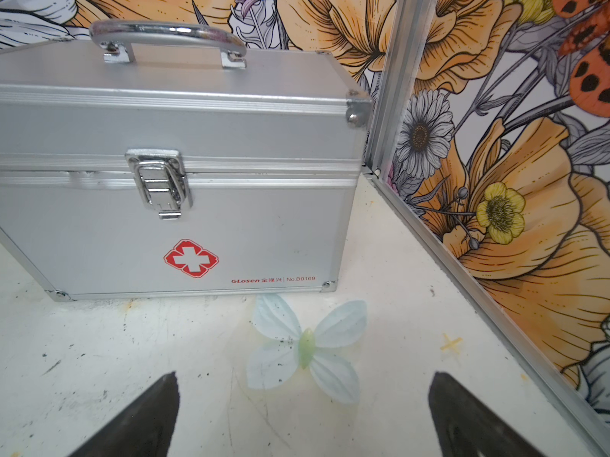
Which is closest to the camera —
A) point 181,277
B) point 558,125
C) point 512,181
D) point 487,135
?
point 181,277

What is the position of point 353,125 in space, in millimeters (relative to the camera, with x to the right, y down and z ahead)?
(28, -56, 154)

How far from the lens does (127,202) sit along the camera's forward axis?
0.169 meters

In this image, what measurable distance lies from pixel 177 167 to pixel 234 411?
154 millimetres

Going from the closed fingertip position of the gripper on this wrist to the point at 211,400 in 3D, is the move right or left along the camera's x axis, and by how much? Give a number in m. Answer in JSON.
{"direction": "left", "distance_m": 0.065}

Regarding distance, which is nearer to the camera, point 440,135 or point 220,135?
point 220,135

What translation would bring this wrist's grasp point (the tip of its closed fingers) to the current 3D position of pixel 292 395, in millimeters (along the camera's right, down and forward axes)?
(-8, 58, 88)

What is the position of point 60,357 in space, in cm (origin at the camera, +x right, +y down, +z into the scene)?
(-18.6, 9.2, 19.0)

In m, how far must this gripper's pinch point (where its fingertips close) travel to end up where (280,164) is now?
0.118

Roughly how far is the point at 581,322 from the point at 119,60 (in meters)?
0.425

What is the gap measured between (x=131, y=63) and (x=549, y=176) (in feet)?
1.185

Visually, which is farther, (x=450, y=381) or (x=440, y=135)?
(x=440, y=135)

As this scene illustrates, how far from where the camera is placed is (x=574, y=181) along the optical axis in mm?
229

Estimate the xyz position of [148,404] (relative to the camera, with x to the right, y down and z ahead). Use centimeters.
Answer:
(-4.7, 4.9, 7.4)

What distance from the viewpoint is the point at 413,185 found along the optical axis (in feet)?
1.432

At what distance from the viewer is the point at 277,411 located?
0.562 feet

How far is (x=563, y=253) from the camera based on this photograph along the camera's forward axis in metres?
0.239

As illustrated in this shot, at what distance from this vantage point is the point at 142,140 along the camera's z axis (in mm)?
148

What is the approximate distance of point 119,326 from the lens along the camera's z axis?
211 millimetres

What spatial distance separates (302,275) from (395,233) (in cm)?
14.9

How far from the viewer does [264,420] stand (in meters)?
0.167

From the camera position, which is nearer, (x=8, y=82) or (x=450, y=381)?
(x=450, y=381)

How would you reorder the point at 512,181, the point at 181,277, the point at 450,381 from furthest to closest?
1. the point at 512,181
2. the point at 181,277
3. the point at 450,381

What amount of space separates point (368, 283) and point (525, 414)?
144mm

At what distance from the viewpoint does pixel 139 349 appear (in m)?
0.197

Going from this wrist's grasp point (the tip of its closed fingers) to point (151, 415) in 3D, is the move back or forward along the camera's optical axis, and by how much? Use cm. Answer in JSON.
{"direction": "back", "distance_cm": 1.9}

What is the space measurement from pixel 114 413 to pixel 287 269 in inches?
5.90
